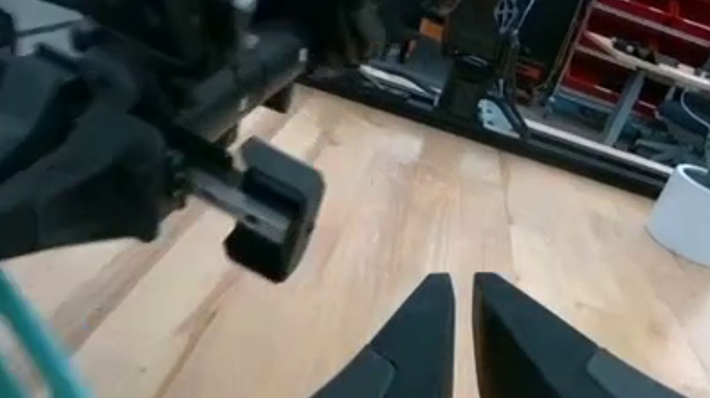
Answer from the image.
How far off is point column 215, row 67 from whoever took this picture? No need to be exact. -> Close to 9 in.
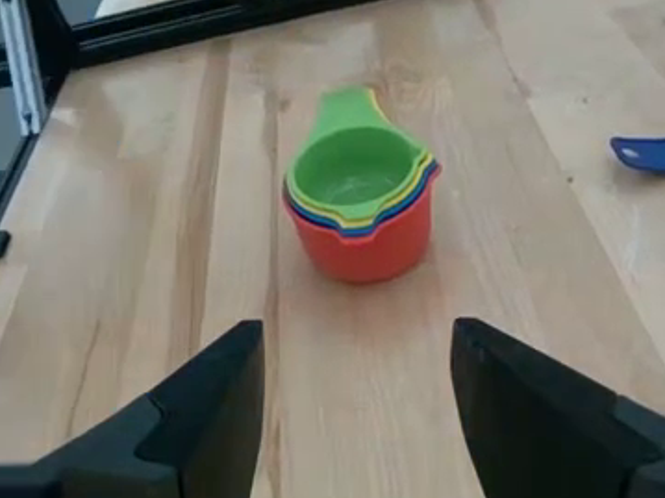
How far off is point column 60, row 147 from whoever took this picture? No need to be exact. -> Close to 21 in.
